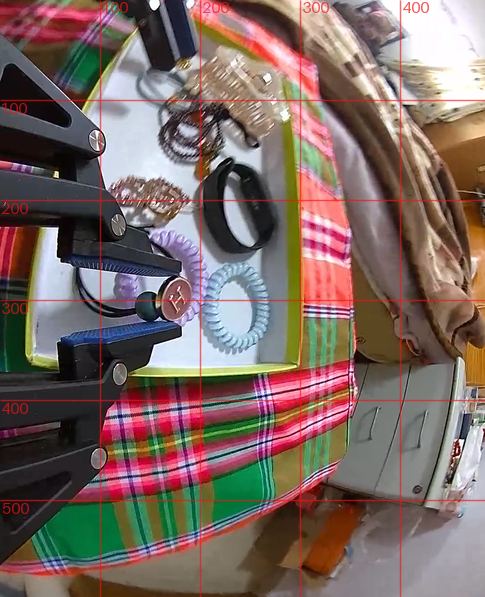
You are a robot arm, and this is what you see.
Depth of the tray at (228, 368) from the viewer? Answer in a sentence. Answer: The photo places the tray at (228, 368) at a depth of 14.4 centimeters.
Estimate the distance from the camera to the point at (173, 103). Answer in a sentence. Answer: Seen from the camera, the point at (173, 103) lies at a depth of 16.1 centimeters.
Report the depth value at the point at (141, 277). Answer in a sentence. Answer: The camera depth at the point at (141, 277) is 14.1 centimeters.
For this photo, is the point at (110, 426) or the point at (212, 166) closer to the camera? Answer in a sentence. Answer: When the point at (110, 426) and the point at (212, 166) are compared by distance to the camera, the closer is the point at (110, 426).
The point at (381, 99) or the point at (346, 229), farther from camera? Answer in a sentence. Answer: Comparing how far the point at (381, 99) and the point at (346, 229) are from the camera, the farther is the point at (381, 99).
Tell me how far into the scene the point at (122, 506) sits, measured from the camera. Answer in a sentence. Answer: By my estimate, the point at (122, 506) is 11.3 centimeters from the camera.
